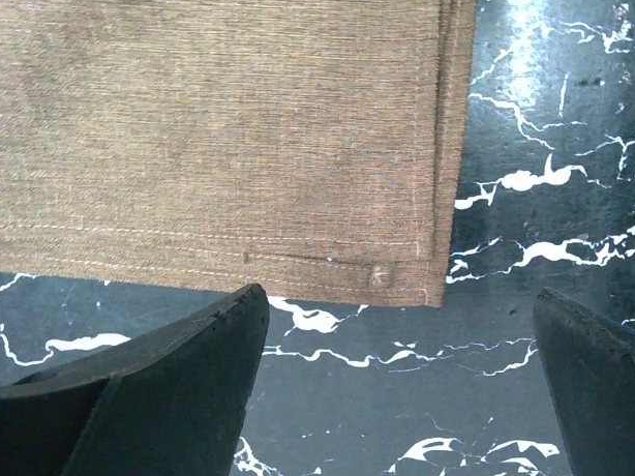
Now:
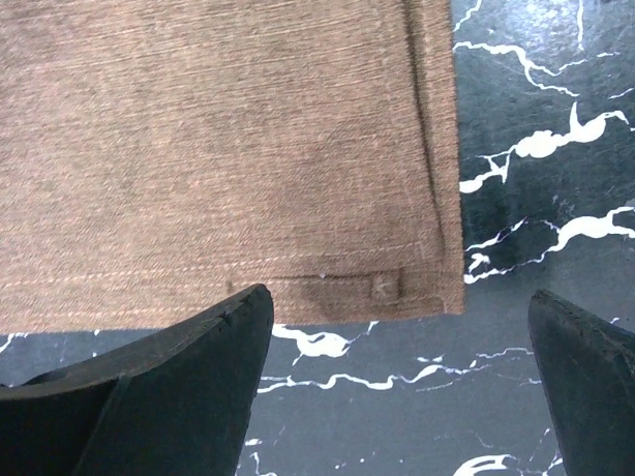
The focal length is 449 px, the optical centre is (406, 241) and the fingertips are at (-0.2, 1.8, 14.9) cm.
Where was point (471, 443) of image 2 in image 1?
[426, 424]
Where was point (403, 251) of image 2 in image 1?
[402, 248]
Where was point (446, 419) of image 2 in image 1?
[408, 400]
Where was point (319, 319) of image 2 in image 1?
[317, 296]
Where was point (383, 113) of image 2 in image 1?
[408, 135]
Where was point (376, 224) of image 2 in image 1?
[384, 222]
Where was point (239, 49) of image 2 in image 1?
[301, 64]
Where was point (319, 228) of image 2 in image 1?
[335, 218]
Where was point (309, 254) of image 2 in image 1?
[322, 239]
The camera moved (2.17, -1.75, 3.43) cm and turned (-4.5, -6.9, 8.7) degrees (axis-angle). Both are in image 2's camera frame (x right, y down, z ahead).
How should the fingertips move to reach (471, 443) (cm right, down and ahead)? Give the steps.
Same point in image 1: (426, 424)
Lens distortion: small
Without the rotation = (426, 424) rotated by (4.5, 6.9, -8.7) degrees = (504, 378)
Disparity in y = 378 − 443 = -65 px
Pixels from centre = 378 − 241 = 137 px
Depth = (focal length × move down − pixels from centre × move ahead) ÷ disparity = (449 × (-1.75) − 137 × 3.43) ÷ (-65) = (-785.75 − 469.91) ÷ (-65) = -1255.66 ÷ (-65) = 19.3 cm
Right of the camera = (x − centre x) × depth ÷ focal length = (471 − 406) × 19.3 ÷ 449 = 2.8 cm
Down from the camera = (y − centre y) × depth ÷ focal length = (443 − 241) × 19.3 ÷ 449 = 8.7 cm
From the fingertips = (right, down, depth) − fingertips = (2.8, 8.7, 19.3) − (-0.2, 1.8, 14.9) = (3.0, 6.9, 4.4) cm
If I closed now, would that point be between the fingertips? no
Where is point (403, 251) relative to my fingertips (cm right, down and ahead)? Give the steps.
Same point in image 1: (402, 248)
Lens distortion: small
Without the rotation = (402, 248) rotated by (4.5, 6.9, -8.7) degrees = (455, 209)
Disparity in x = 455 − 403 = 52 px
Pixels from centre = 455 − 406 = 49 px
Depth = (focal length × move right − pixels from centre × move ahead) ÷ disparity = (449 × 2.17 − 49 × 3.43) ÷ 52 = (974.33 − 168.07) ÷ 52 = 806.26 ÷ 52 = 15.5 cm
Right of the camera = (x − centre x) × depth ÷ focal length = (403 − 406) × 15.5 ÷ 449 = -0.1 cm
Down from the camera = (y − centre y) × depth ÷ focal length = (251 − 241) × 15.5 ÷ 449 = 0.3 cm
From the fingertips = (right, down, depth) − fingertips = (-0.1, 0.3, 15.5) − (-0.2, 1.8, 14.9) = (0.1, -1.5, 0.6) cm
If I closed now, would that point be between the fingertips? maybe
